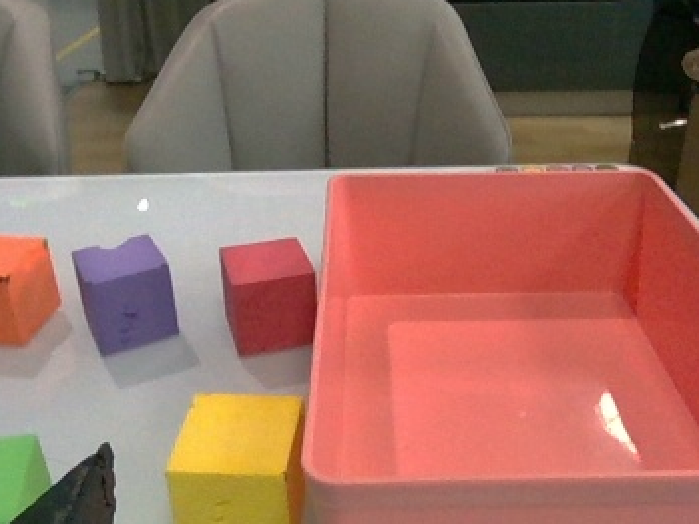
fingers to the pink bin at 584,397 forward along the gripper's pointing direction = 34 cm.
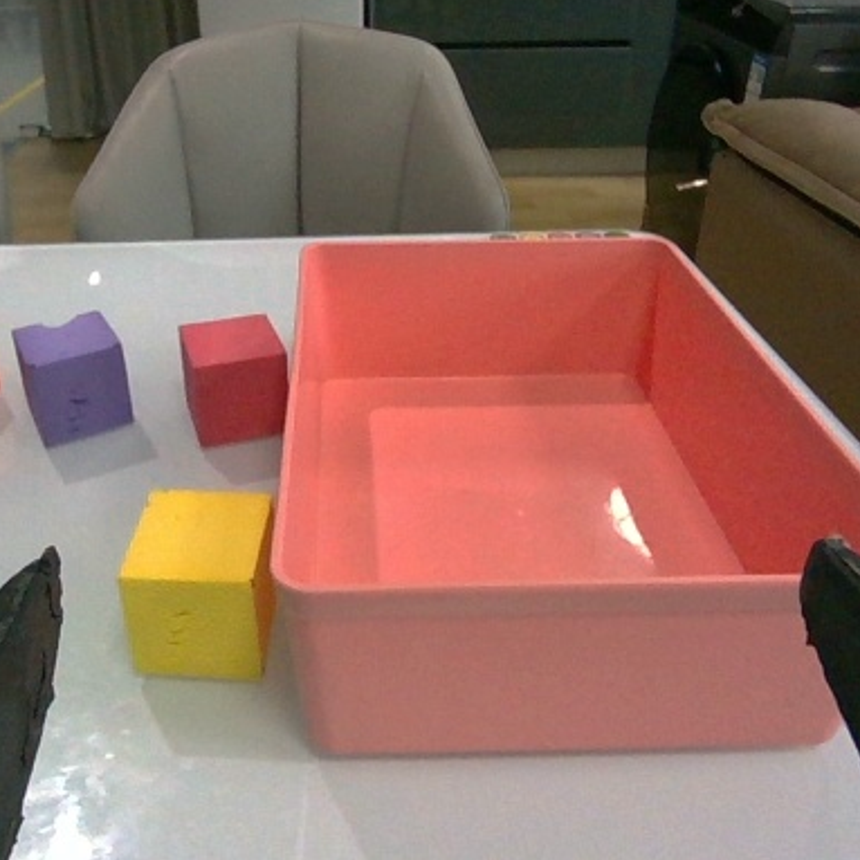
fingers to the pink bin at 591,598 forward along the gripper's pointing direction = 16 cm.
